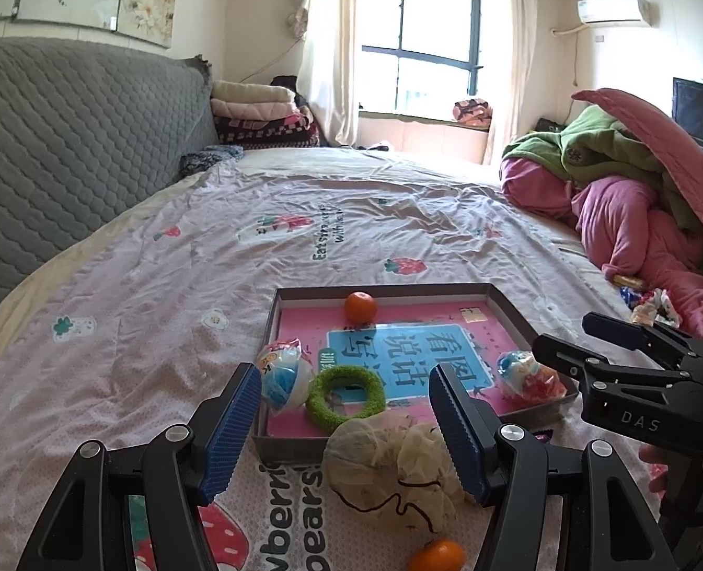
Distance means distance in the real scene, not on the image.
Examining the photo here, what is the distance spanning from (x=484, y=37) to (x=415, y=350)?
3.863 meters

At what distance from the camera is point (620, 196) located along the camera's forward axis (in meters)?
0.532

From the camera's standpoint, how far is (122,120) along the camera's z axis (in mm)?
722

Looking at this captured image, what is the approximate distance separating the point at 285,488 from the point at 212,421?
171 millimetres

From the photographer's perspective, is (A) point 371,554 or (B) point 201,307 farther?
(B) point 201,307

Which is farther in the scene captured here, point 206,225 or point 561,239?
point 561,239

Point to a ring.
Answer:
(346, 390)

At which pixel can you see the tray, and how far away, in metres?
(506,305), 0.396 metres

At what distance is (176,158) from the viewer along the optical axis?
1.104 meters

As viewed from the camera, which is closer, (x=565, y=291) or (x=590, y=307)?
(x=590, y=307)

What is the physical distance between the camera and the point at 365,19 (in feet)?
8.414

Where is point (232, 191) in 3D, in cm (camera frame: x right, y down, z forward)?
(-32.3, -25.7, 81.4)

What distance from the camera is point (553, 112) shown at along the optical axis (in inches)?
98.97

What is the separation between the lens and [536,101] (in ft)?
8.048

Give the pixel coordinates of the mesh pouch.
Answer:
(390,468)

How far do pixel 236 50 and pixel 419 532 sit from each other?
3039 mm

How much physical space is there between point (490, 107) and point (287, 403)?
323.9 centimetres

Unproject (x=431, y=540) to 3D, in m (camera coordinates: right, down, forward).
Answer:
(0.054, 0.168, 0.159)

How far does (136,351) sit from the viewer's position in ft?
1.003

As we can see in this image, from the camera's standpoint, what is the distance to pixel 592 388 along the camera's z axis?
11.6 centimetres
